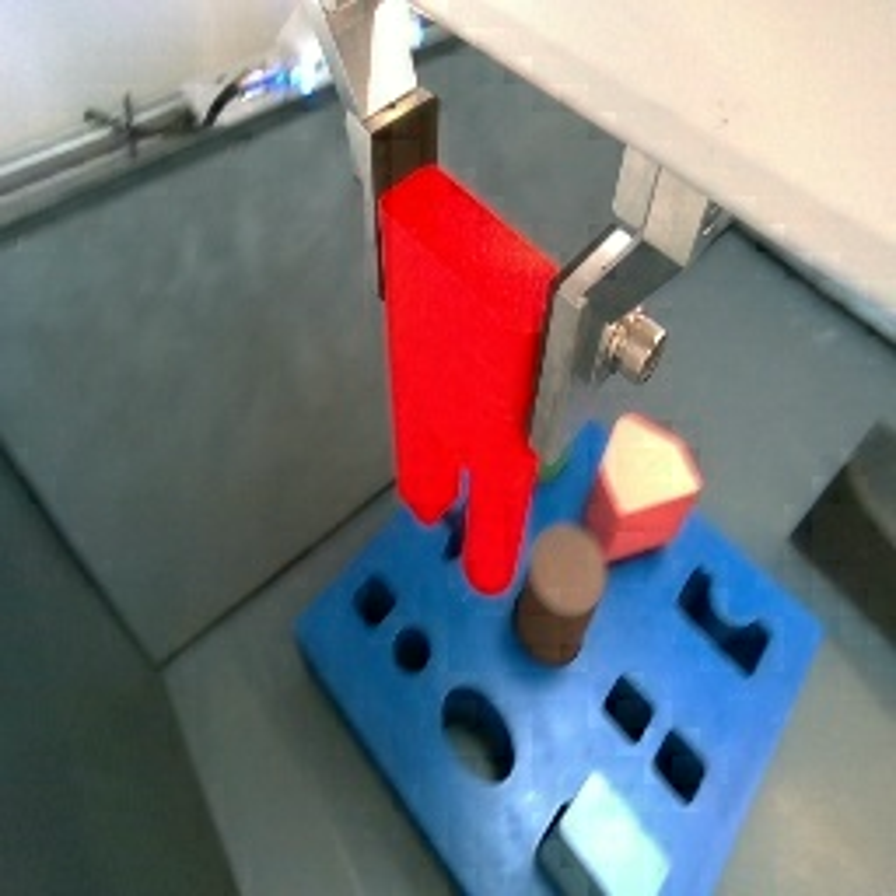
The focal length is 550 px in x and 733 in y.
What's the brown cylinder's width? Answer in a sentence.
Side to side, the width of the brown cylinder is about 1.4 in.

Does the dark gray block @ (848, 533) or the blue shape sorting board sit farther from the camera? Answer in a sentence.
Depth comparison of the dark gray block @ (848, 533) and the blue shape sorting board: the farther is the dark gray block.

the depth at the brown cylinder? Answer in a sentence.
The brown cylinder lies at roughly 11.0 in from the camera.

